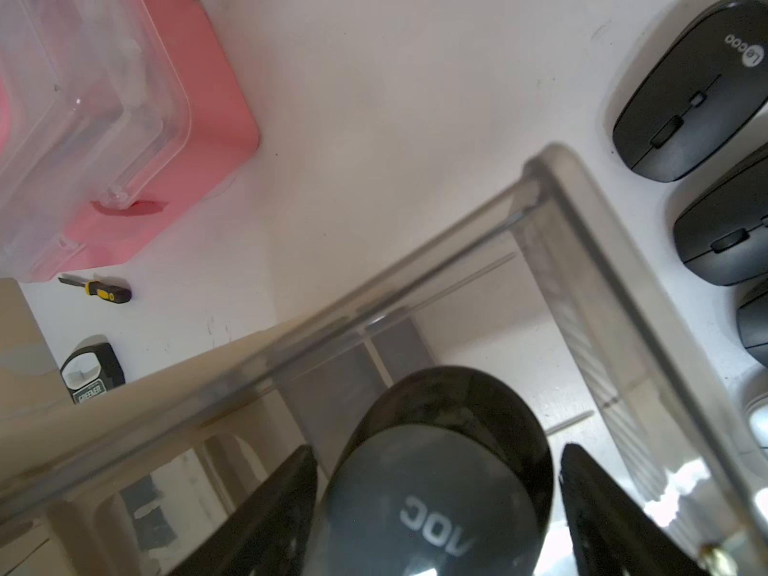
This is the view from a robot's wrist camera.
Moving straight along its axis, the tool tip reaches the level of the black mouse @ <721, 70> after 13.9 centimeters.
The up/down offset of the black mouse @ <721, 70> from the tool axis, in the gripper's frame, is 10.6 centimeters up.
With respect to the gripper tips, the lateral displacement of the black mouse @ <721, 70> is 15.2 centimeters to the right.
